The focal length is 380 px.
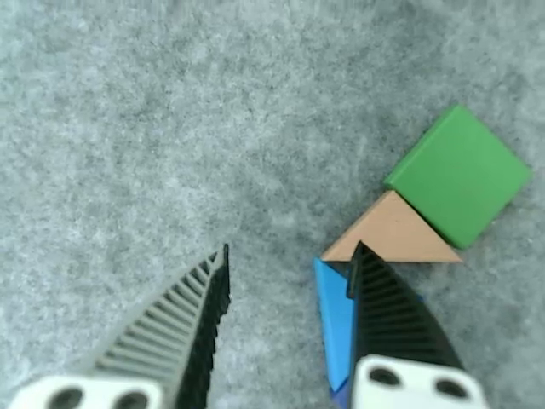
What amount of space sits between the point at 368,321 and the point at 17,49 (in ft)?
0.49

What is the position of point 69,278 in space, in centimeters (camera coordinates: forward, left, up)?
(14.1, 7.4, -2.6)

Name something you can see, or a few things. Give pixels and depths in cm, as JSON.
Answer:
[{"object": "tan triangle", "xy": [393, 238], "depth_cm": 13.0}, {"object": "light blue triangle", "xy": [334, 327], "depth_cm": 13.4}]

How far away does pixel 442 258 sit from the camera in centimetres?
12.9

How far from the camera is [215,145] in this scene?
13.8 centimetres

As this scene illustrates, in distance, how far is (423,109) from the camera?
136mm

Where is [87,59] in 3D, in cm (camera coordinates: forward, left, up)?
(13.6, 6.5, 5.2)

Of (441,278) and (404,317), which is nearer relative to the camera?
(404,317)

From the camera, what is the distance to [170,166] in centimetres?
13.8

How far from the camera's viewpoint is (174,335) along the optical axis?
8.3cm

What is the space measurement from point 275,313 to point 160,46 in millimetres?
104

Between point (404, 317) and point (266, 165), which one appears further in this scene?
point (266, 165)

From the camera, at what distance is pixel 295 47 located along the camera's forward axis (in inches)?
5.32

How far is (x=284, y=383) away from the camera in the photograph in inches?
5.60

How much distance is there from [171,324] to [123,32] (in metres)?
0.10

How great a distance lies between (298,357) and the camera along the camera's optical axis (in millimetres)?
141

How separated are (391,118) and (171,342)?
0.339ft
